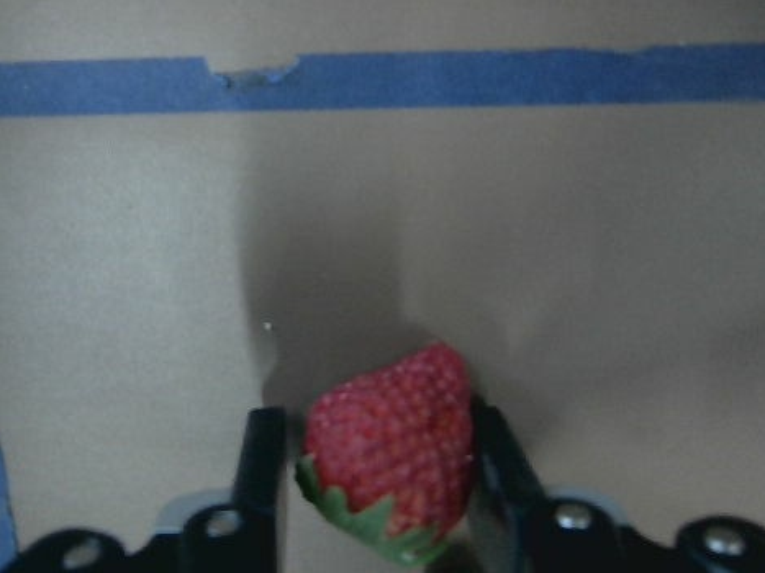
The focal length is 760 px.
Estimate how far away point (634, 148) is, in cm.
13.4
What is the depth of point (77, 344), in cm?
15.2
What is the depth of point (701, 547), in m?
0.103
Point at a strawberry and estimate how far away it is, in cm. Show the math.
Position in the image: (392, 451)
Edges: (298, 455), (474, 455)
Apparent span = 474 - 298 = 176 px
Real span ~ 3.2 cm
Distance from the camera = focal length * real span / apparent span = 760 * 3.2 / 176 = 13.8 cm
